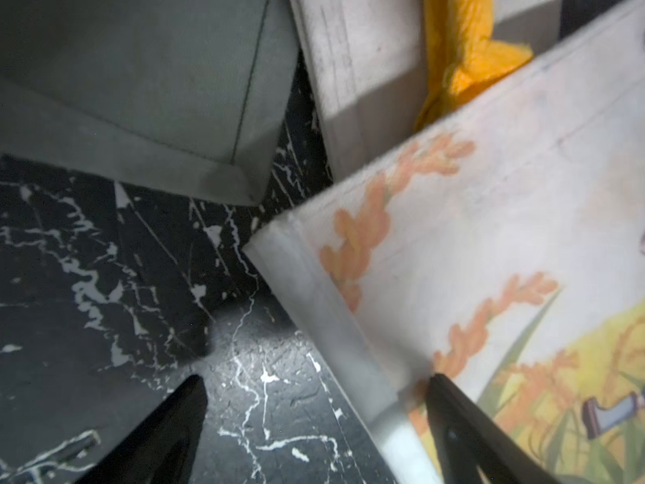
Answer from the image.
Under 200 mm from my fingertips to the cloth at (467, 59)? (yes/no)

yes

